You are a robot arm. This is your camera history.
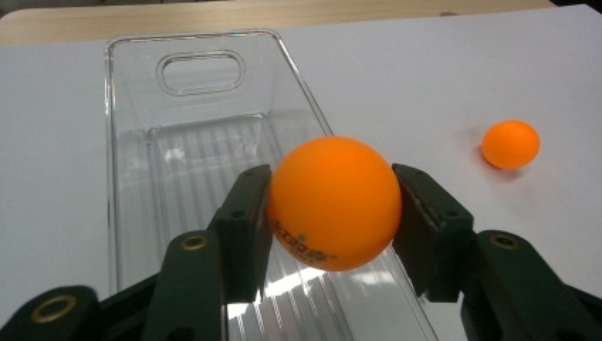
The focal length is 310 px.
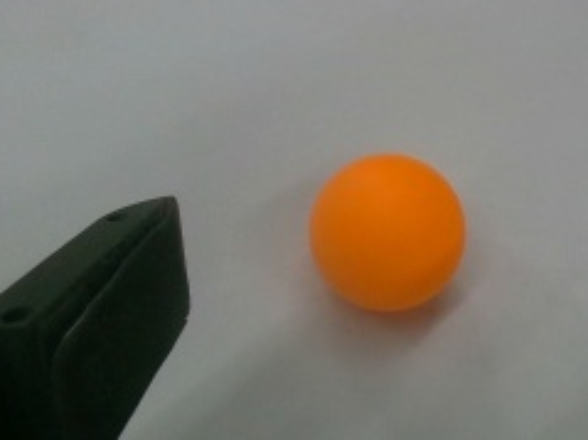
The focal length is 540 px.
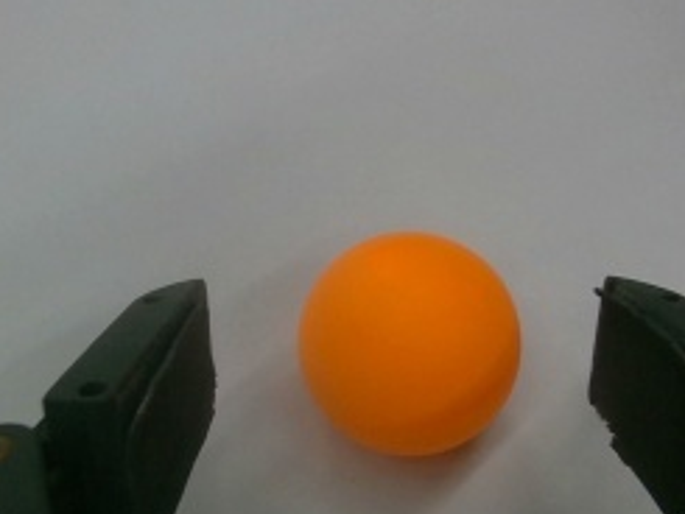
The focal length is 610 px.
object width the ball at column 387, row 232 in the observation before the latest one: 1.5 in
